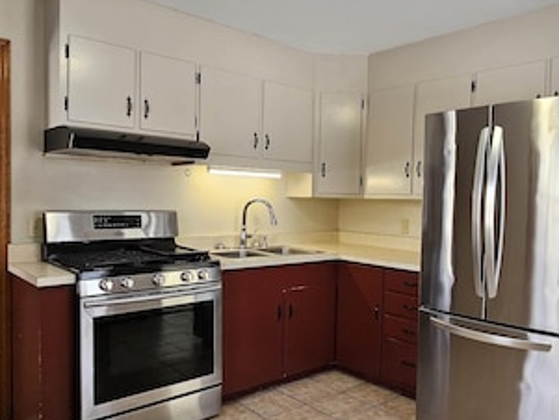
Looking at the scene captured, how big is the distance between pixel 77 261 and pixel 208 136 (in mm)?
1161

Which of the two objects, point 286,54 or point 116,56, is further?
point 286,54

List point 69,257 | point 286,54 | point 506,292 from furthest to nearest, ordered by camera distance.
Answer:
point 286,54 → point 69,257 → point 506,292

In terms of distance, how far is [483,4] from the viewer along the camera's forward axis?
2.91 metres

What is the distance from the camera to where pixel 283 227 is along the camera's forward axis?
427cm

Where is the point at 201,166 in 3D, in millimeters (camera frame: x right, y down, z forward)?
(-539, -312, 3794)

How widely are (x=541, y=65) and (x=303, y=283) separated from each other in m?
2.06

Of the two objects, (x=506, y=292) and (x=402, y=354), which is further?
(x=402, y=354)

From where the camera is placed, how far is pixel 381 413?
10.0ft

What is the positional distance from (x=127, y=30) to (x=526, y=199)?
95.7 inches

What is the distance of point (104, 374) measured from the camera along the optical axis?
105 inches

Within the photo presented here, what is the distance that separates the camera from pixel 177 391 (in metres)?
2.92

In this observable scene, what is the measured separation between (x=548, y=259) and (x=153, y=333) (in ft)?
6.76

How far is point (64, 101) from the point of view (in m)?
2.96

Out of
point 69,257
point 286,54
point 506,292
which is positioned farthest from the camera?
point 286,54

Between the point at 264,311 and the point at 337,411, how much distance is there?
0.78 meters

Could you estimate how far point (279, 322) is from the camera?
3457 mm

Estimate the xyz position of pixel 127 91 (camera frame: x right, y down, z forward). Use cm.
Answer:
(-88, -69, 315)

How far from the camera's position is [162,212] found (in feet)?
11.7

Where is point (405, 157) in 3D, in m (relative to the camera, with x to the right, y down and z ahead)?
(0.97, -0.39, 3.74)

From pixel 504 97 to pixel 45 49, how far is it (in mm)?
2765

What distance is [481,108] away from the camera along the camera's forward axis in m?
2.45

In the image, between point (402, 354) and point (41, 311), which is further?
point (402, 354)
